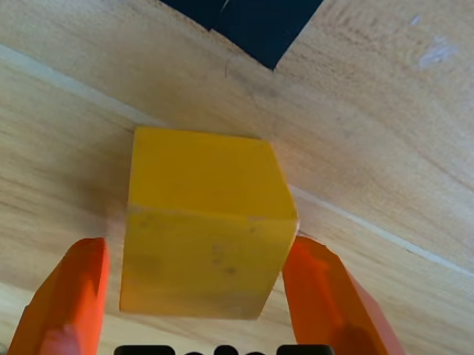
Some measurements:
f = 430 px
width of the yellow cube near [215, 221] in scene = 4 centimetres
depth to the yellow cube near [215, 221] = 10 centimetres
